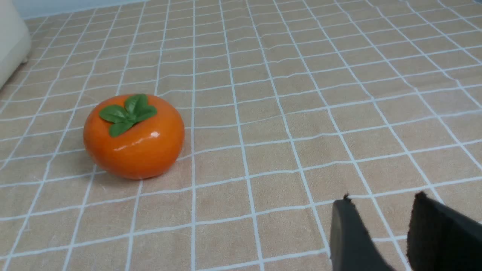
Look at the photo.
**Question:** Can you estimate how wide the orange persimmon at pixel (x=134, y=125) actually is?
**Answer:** 83 mm.

